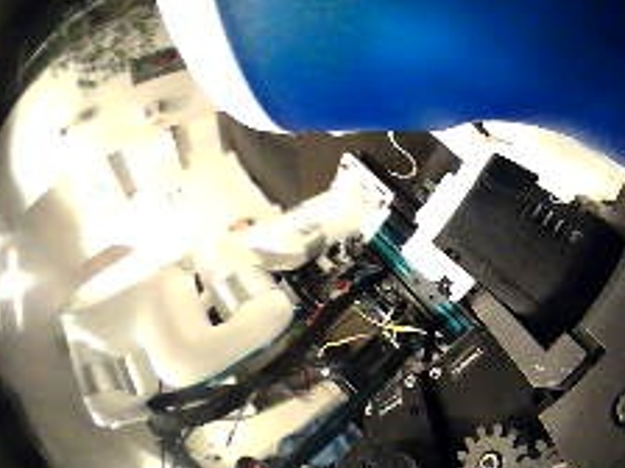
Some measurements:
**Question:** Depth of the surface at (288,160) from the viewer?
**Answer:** 2.38 m

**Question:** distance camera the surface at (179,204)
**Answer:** 3.07 m

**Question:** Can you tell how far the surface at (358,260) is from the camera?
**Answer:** 0.53 m

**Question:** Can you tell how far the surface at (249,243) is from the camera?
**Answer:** 0.32 m

